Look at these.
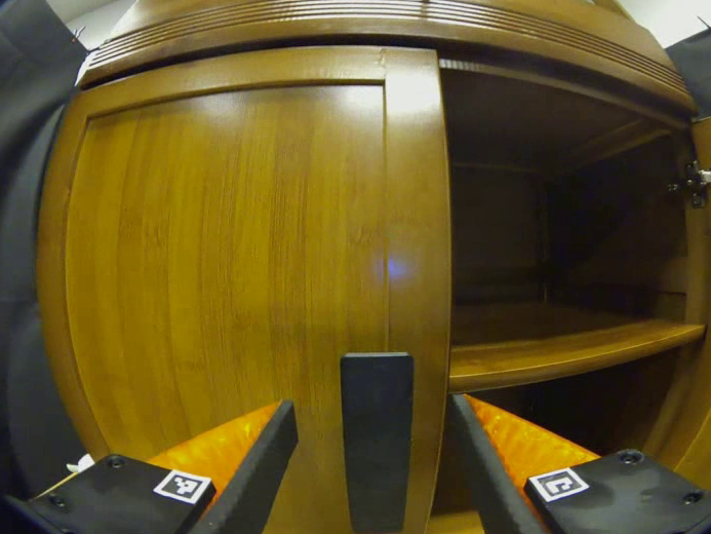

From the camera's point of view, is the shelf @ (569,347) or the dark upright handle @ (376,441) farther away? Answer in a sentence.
Of the dark upright handle @ (376,441) and the shelf @ (569,347), the camera is farther from the shelf.
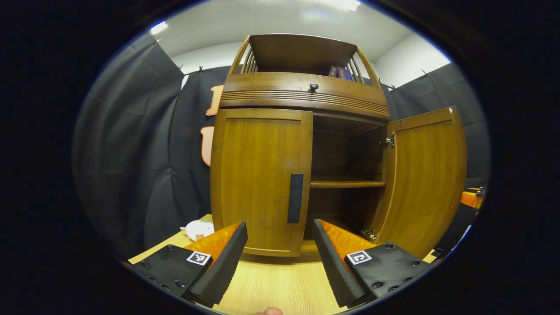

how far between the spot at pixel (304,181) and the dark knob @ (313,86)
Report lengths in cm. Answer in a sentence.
The straight-line distance between the spot at pixel (304,181) and the dark knob @ (313,86) is 31 cm.
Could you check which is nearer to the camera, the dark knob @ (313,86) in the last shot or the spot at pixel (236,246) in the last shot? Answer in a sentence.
Of the dark knob @ (313,86) in the last shot and the spot at pixel (236,246) in the last shot, the lower depth value goes to the spot at pixel (236,246) in the last shot.
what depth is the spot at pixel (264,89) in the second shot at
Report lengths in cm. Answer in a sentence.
The camera is separated from the spot at pixel (264,89) in the second shot by 38 cm.
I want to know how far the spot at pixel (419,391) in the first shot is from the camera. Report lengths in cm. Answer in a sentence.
From the lens, the spot at pixel (419,391) in the first shot is about 17 cm away.
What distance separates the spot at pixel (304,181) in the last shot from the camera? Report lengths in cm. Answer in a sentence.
The camera sees the spot at pixel (304,181) in the last shot at a depth of 36 cm.
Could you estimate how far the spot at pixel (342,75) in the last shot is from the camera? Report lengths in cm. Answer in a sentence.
Along the camera's viewing axis, the spot at pixel (342,75) in the last shot is 57 cm out.
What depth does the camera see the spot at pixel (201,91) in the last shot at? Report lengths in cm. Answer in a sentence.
In camera coordinates, the spot at pixel (201,91) in the last shot has a depth of 88 cm.
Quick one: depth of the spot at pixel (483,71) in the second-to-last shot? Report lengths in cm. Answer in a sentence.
Along the camera's viewing axis, the spot at pixel (483,71) in the second-to-last shot is 17 cm out.
